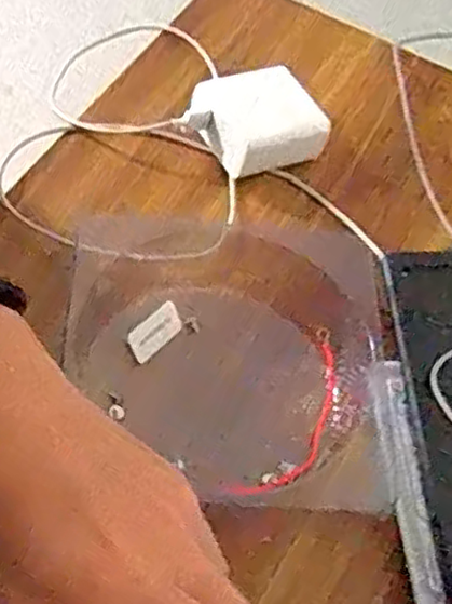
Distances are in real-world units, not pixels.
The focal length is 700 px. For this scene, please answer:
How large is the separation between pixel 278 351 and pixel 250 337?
0.02 m

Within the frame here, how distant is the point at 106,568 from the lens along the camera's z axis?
19.9 cm

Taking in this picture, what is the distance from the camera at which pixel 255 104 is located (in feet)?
1.59

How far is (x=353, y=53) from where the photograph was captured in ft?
1.85

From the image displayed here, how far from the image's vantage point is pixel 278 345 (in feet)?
1.36

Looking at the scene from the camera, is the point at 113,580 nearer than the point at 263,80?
Yes

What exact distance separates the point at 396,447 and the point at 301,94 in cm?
24.2

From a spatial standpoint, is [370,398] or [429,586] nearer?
[429,586]

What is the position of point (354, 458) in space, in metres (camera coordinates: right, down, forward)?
(0.067, 0.084, 0.378)

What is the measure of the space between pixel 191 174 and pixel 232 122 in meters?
0.04

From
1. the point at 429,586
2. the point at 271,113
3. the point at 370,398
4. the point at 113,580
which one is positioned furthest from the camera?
the point at 271,113

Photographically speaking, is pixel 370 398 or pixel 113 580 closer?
pixel 113 580

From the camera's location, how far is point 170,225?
0.40 metres

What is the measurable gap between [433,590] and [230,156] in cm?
29.3

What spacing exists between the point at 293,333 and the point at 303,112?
152mm

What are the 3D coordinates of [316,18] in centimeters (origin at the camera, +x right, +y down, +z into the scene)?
(6.2, -20.5, 59.5)

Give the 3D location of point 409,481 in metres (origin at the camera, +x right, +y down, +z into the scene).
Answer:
(0.092, 0.092, 0.365)

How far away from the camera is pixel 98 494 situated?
0.22 m

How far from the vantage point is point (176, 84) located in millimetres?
567

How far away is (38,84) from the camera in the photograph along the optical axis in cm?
56.7

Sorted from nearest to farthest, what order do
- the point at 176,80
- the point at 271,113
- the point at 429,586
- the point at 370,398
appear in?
the point at 429,586 → the point at 370,398 → the point at 271,113 → the point at 176,80

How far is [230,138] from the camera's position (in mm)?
486

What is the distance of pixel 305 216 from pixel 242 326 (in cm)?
9.4
